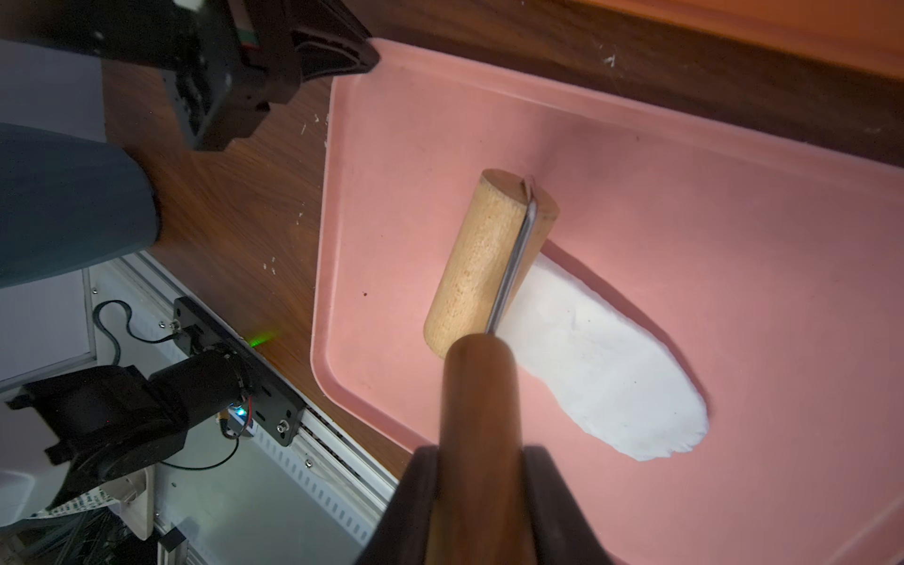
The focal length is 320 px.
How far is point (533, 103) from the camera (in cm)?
17.8
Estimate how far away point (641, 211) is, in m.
0.172
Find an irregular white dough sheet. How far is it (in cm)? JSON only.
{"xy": [617, 381], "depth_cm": 19.2}
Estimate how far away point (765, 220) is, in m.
0.153
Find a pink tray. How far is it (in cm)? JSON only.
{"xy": [732, 232], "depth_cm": 15.9}
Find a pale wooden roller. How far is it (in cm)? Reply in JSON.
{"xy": [488, 234], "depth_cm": 13.4}
